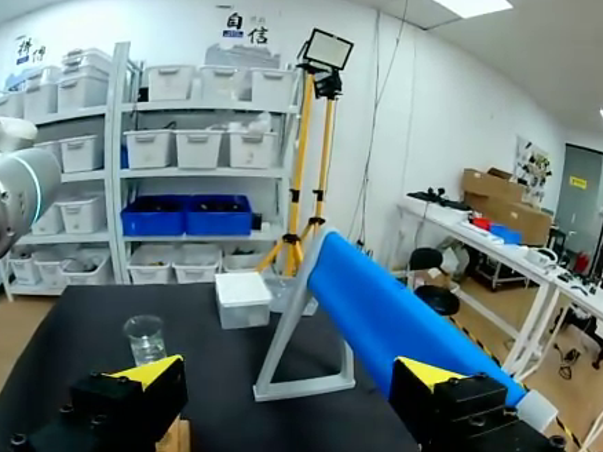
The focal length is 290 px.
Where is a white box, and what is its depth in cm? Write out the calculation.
Location: (245, 298)
Edges: (218, 302), (271, 295)
Span in the image = sqrt((271 - 218)^2 + (302 - 295)^2) = 53 px
Physical span ≈ 10.7 cm
Depth = focal length * physical span / span in the image = 290 * 10.7 / 53 = 58.5 cm
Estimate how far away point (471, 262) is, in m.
2.791
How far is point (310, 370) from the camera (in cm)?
48.1
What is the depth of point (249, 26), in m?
1.774
